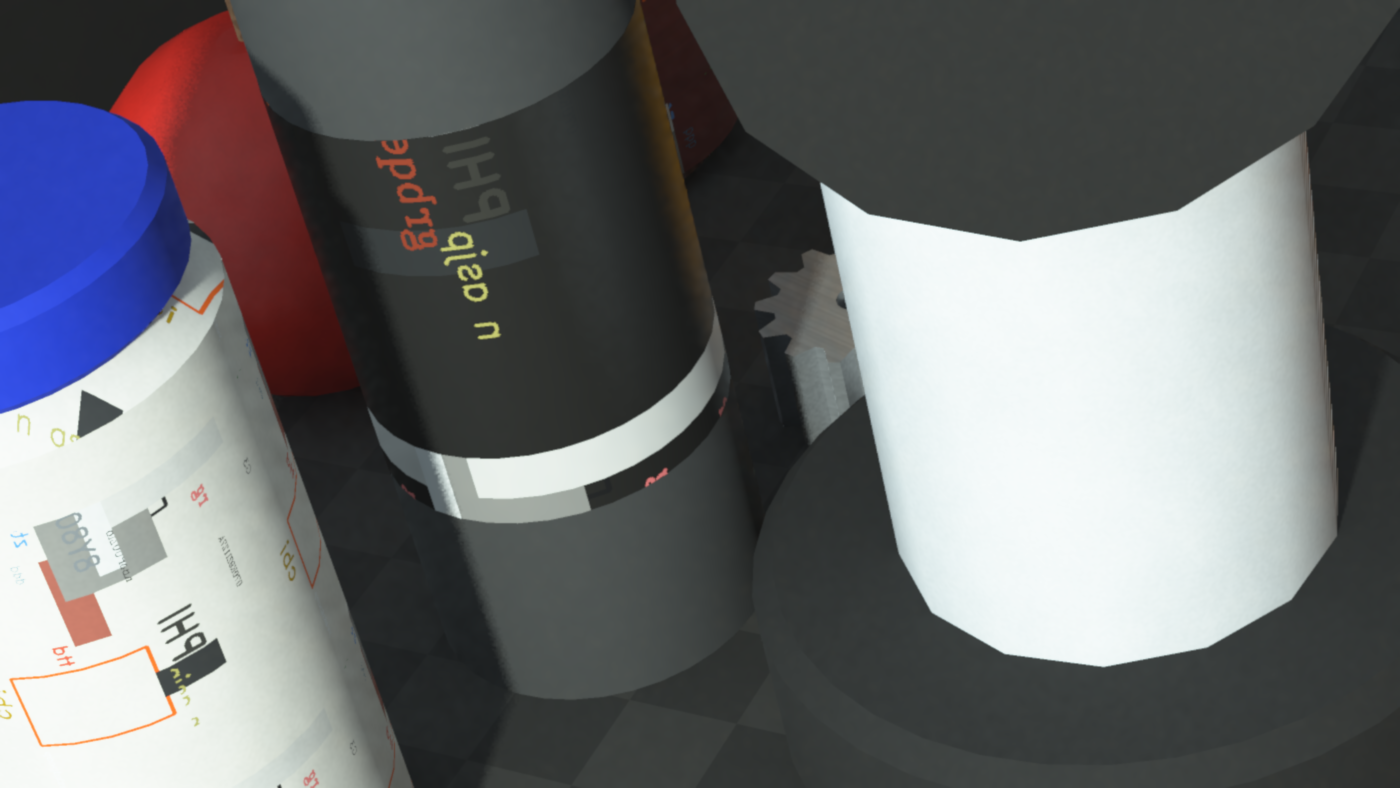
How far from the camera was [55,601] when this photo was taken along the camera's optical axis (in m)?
0.408

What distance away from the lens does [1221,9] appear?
36.5 centimetres

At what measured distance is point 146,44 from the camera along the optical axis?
119.3cm

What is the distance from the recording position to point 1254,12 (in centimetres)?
36.5

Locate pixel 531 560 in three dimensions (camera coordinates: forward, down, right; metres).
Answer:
(0.498, 0.027, -0.027)

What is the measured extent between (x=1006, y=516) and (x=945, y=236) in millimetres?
50

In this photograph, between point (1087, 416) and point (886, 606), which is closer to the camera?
point (1087, 416)

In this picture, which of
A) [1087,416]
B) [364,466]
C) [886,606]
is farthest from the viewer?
[364,466]

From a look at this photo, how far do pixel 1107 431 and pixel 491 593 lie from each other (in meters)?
0.128

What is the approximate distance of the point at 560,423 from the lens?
481 millimetres

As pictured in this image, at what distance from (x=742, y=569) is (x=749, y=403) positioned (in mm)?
59

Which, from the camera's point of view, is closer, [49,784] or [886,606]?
[49,784]

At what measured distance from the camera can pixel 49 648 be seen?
413mm

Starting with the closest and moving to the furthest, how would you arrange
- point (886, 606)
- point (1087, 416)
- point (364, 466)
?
point (1087, 416) → point (886, 606) → point (364, 466)

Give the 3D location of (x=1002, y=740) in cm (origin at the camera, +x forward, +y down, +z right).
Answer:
(44.1, 5.0, 4.4)

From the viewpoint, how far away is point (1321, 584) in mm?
453

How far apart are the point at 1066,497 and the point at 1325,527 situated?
0.050 m

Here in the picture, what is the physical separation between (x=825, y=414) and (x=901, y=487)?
102mm

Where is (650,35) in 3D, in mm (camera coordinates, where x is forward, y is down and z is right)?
(606, -71, -10)

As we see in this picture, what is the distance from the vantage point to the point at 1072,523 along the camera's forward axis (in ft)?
1.418

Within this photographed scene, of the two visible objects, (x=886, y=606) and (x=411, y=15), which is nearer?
(x=411, y=15)

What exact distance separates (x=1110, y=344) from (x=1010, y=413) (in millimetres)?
19

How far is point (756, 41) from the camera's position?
364 millimetres
